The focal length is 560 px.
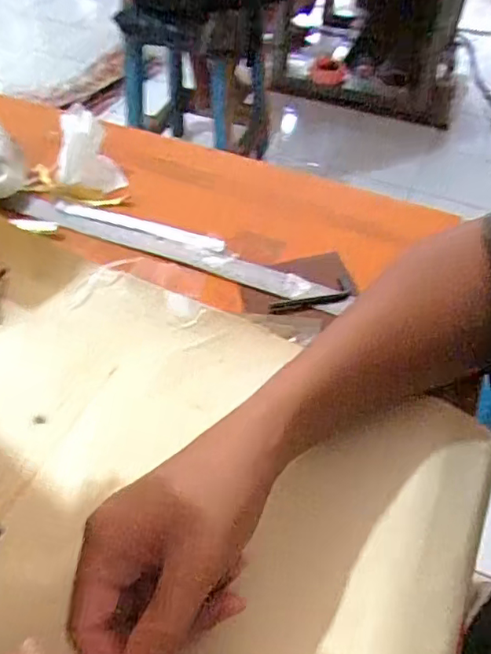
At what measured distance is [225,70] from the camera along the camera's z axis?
1721 millimetres

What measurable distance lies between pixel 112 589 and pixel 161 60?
183.5 cm

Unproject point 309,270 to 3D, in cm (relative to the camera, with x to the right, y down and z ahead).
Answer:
(5.5, -4.9, 49.1)

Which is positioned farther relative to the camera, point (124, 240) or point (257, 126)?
point (257, 126)

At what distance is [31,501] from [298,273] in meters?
0.275

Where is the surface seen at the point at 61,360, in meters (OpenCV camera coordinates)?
(-0.139, 0.026, 0.422)

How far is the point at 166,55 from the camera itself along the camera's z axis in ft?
5.701

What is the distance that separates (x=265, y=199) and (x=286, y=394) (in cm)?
25.3

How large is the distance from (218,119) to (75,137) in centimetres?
158.5

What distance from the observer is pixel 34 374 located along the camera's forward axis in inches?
16.27

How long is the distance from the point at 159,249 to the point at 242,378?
0.525ft

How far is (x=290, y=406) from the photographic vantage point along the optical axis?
0.325 m

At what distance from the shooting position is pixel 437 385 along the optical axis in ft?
1.318

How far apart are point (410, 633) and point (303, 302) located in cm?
25.2

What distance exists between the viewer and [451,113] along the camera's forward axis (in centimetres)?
236.7

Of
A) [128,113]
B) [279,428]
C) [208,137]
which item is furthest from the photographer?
[208,137]

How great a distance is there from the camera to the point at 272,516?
353mm

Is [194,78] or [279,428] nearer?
[279,428]

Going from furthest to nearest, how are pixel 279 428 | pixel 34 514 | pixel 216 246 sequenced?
pixel 216 246, pixel 34 514, pixel 279 428

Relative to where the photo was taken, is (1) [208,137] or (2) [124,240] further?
(1) [208,137]

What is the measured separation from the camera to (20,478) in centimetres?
36.3

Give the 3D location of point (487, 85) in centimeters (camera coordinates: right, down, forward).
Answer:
(91.6, -91.3, 216.4)

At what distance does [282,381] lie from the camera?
1.093ft
